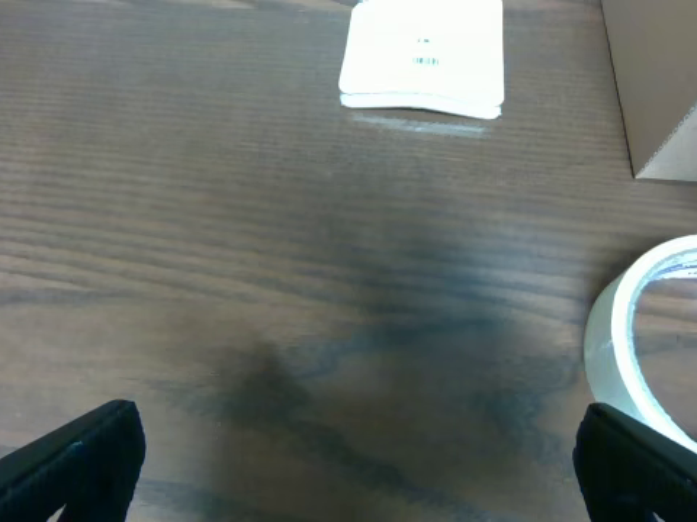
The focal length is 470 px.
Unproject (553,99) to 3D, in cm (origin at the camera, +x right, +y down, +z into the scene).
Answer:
(10.4, -8.2, 23.5)

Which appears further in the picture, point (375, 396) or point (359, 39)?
point (359, 39)

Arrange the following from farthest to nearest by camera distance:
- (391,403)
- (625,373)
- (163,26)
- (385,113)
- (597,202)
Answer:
1. (163,26)
2. (385,113)
3. (597,202)
4. (391,403)
5. (625,373)

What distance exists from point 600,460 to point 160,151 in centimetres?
21.8

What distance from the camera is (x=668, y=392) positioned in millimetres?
171

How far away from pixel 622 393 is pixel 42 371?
0.21m

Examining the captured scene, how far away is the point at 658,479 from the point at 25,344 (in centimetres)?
21.3

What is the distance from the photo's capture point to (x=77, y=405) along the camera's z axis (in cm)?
17.8

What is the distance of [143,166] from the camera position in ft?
0.74

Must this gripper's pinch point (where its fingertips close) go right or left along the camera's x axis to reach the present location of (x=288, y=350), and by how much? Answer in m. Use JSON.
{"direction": "left", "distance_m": 0.024}

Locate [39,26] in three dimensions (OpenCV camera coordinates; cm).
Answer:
(-17.9, -13.6, 27.3)

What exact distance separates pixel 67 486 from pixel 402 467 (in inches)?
4.57

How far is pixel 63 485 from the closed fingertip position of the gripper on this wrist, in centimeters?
5.0

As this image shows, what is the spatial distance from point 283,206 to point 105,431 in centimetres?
14.1

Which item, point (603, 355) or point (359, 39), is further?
point (359, 39)

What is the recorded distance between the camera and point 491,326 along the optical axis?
0.18 metres

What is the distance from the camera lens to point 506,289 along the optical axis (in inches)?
7.53

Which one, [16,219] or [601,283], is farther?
[16,219]

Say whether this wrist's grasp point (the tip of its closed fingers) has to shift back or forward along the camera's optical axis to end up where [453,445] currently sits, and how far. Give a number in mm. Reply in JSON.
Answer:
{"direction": "forward", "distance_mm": 71}

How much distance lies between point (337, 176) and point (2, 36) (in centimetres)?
21.9

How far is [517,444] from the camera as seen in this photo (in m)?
0.17

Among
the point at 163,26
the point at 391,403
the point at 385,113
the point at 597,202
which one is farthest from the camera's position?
the point at 163,26

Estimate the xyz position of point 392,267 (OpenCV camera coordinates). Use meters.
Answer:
(0.019, 0.003, 0.198)

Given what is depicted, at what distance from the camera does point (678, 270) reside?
0.606ft

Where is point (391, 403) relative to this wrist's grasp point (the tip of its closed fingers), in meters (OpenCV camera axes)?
(0.015, 0.019, 0.078)

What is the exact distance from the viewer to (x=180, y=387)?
17.9 cm

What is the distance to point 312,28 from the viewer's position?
0.26 metres
